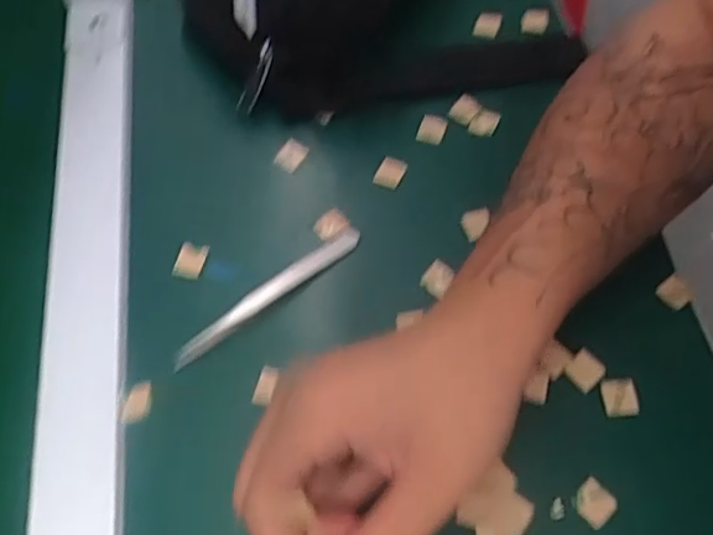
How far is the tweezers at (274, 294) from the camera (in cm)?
38.4
